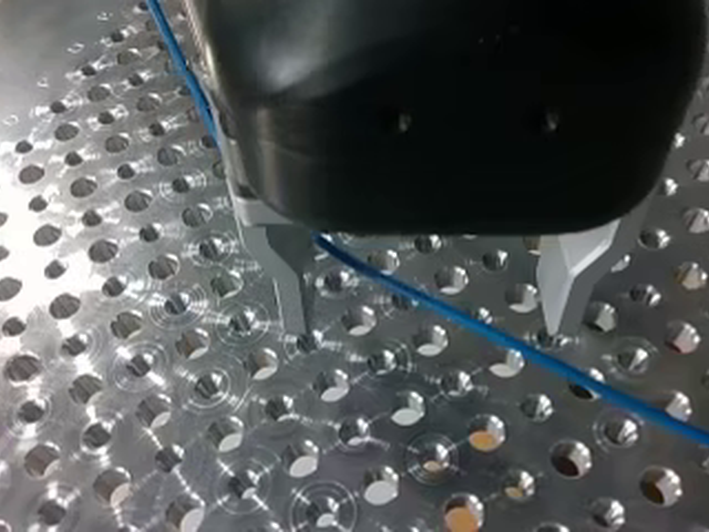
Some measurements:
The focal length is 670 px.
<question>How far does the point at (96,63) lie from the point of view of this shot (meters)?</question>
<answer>Seen from the camera, the point at (96,63) lies at a depth of 0.256 m.</answer>
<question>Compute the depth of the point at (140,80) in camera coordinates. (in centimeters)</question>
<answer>The point at (140,80) appears at a camera distance of 25.0 cm.</answer>
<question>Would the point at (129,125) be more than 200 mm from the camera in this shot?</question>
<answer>yes</answer>
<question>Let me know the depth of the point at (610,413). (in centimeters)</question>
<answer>The z-distance from the camera to the point at (610,413) is 16.1 cm.</answer>
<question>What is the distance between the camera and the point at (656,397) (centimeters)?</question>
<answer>Measured from the camera, the point at (656,397) is 16.2 cm away.</answer>
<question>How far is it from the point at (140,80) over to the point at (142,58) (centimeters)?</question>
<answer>The 3D distance between the point at (140,80) and the point at (142,58) comes to 1.1 cm.</answer>
